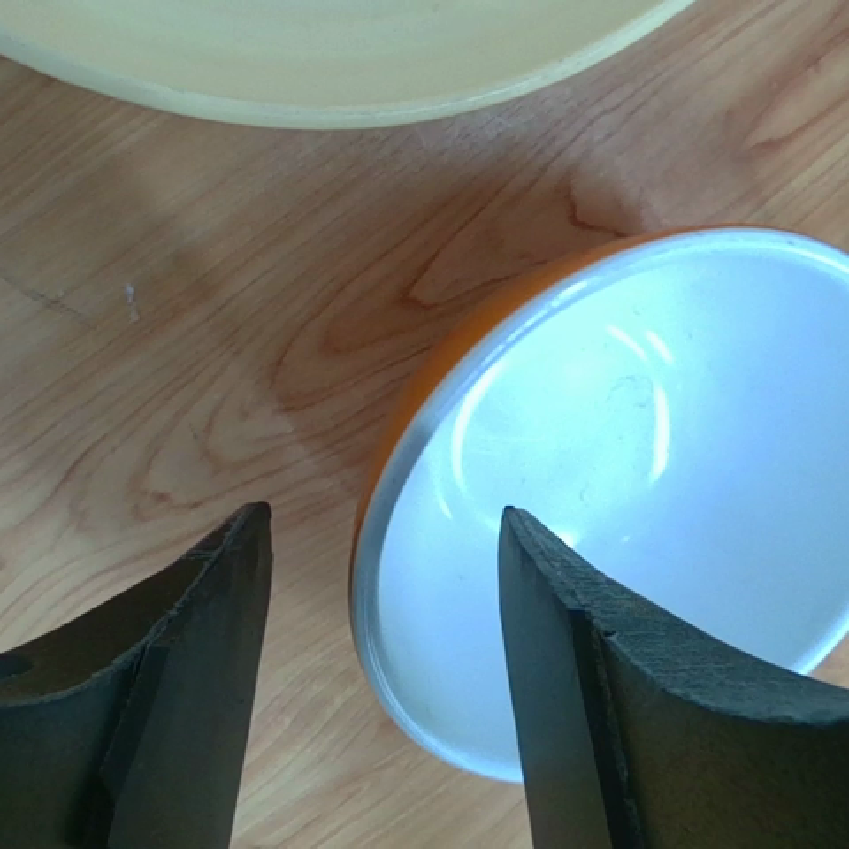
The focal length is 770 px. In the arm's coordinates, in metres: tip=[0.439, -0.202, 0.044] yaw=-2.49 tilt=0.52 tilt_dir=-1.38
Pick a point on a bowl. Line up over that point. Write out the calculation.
Bowl: at (671, 480)
Where the gripper would land: (352, 454)
Error right in the image ~ 0.075 m
Error up in the image ~ -0.008 m
Image right, in the arm's axes = (cos(yaw), sin(yaw)) = (cos(-2.49), sin(-2.49)) = (-0.795, -0.606)
Image up, in the arm's axes = (-sin(yaw), cos(yaw)) = (0.606, -0.795)
Move = error right * image right + error up * image up = 0.075 * (-0.795, -0.606) + (-0.008) * (0.606, -0.795) = (-0.064, -0.039) m
New position = tip + move = (0.439, -0.202) + (-0.064, -0.039) = (0.375, -0.241) m
Distance to move = sqrt((-0.064)**2 + (-0.039)**2) = 0.075 m
Lined up before moving (within 0.02 m)? 0.075 >= 0.02, so no
